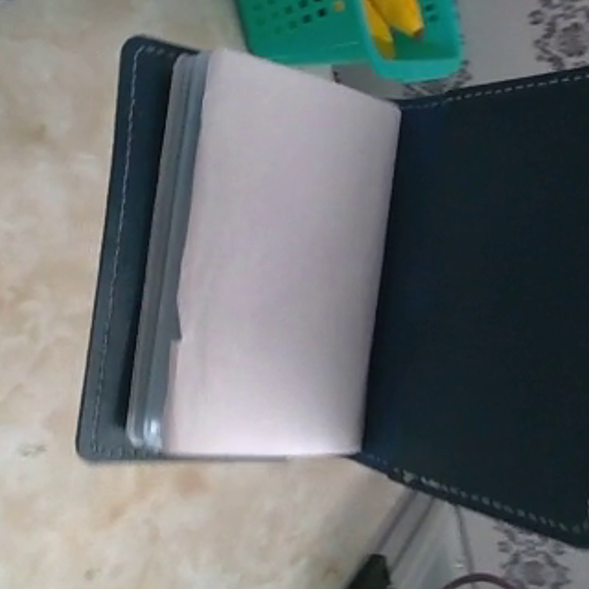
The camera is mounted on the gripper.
Up or down from the gripper's aim in the wrist cam: how far to the card holder at (527, 179), in cm?
Answer: 1.7 cm up.
In this picture, the card holder at (527, 179) is left of the gripper or right?
Answer: Right.
What's the along-axis gap between the gripper tips and the card holder at (527, 179), in cm?
Answer: 9.1 cm.
